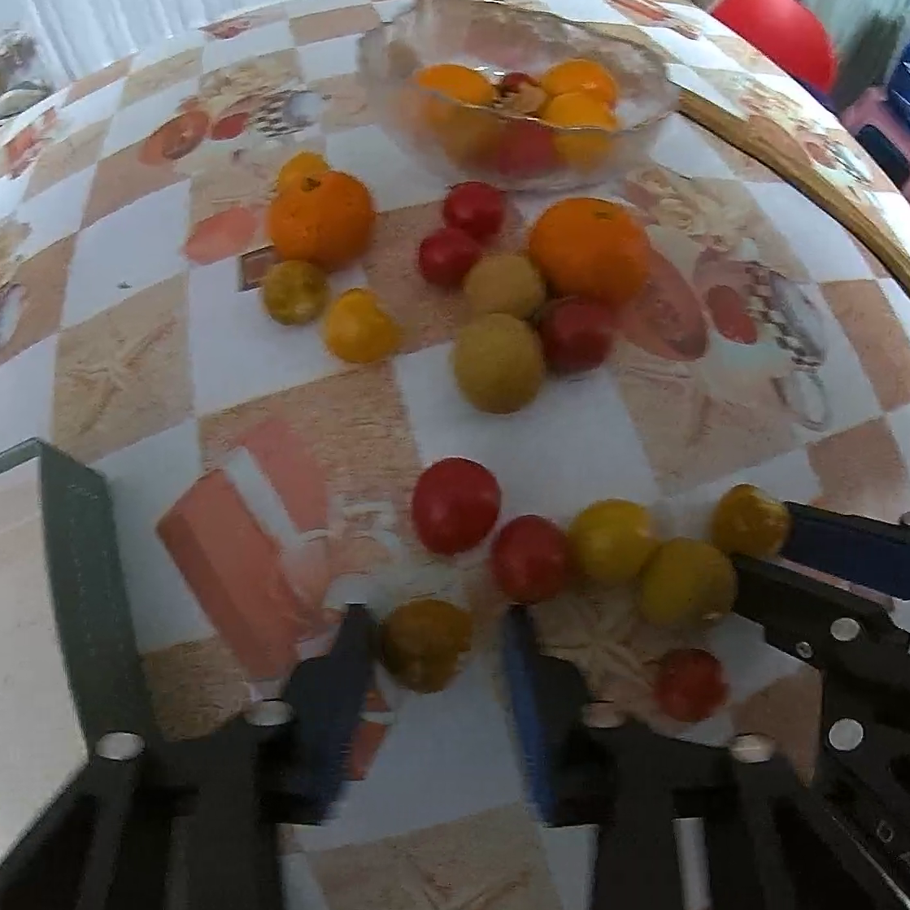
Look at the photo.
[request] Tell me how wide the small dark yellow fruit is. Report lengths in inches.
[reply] 0.8
